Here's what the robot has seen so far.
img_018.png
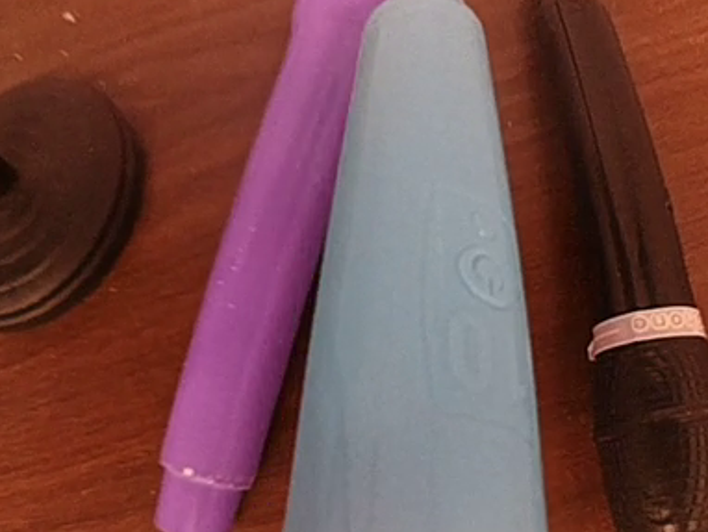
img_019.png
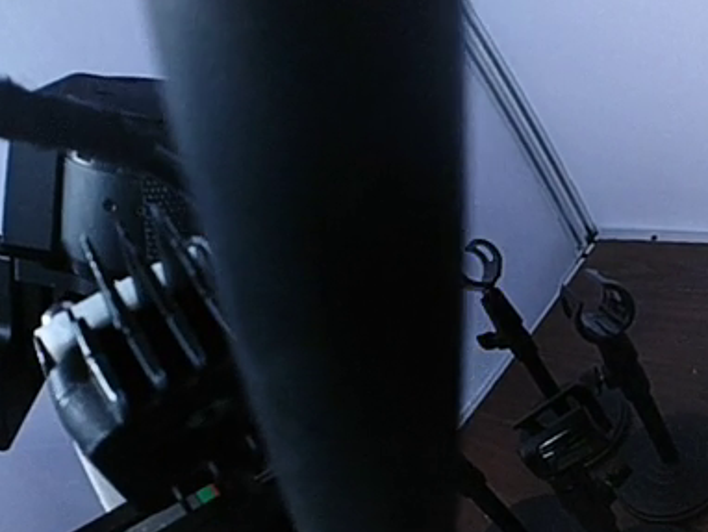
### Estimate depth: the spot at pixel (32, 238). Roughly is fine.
about 7 inches

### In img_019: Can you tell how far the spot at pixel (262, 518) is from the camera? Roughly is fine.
about 5 inches

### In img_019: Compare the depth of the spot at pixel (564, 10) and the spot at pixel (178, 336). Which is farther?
the spot at pixel (564, 10)

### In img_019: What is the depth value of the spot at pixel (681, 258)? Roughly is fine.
about 27 inches

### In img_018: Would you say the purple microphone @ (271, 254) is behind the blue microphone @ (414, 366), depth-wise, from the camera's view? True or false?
true

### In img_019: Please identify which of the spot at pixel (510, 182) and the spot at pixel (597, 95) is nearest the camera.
the spot at pixel (597, 95)

